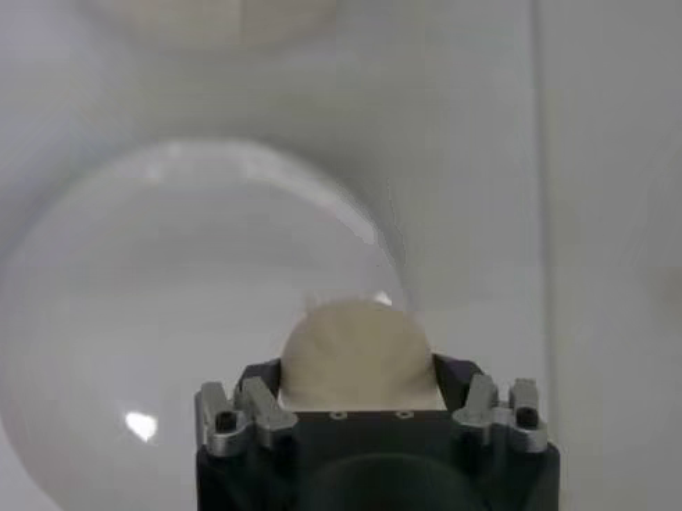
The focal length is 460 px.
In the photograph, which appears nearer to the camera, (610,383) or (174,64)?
(174,64)

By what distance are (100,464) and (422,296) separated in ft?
0.954

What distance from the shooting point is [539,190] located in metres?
0.445

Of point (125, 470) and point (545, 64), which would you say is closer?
point (125, 470)

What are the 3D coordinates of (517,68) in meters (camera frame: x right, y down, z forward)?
(0.171, -0.181, 0.446)

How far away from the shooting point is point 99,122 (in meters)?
0.352

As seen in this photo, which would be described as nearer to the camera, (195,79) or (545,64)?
(195,79)

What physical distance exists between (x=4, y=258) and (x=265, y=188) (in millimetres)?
200

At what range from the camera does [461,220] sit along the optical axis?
423mm

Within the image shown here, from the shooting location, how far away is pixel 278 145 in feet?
1.257

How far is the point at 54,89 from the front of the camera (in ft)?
1.134

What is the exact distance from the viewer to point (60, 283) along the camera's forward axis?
337 mm

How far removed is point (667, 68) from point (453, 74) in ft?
0.642

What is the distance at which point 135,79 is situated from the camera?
36.0 cm

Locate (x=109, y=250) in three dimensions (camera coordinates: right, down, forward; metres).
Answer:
(-0.176, -0.004, 0.346)

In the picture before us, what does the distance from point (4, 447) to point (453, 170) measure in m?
0.423

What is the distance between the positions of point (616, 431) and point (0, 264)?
0.538m

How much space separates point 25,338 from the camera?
0.330 m

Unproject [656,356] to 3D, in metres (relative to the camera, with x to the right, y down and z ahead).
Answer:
(0.289, 0.092, 0.415)

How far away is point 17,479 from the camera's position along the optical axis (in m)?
0.328

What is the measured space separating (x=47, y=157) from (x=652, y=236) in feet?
1.700
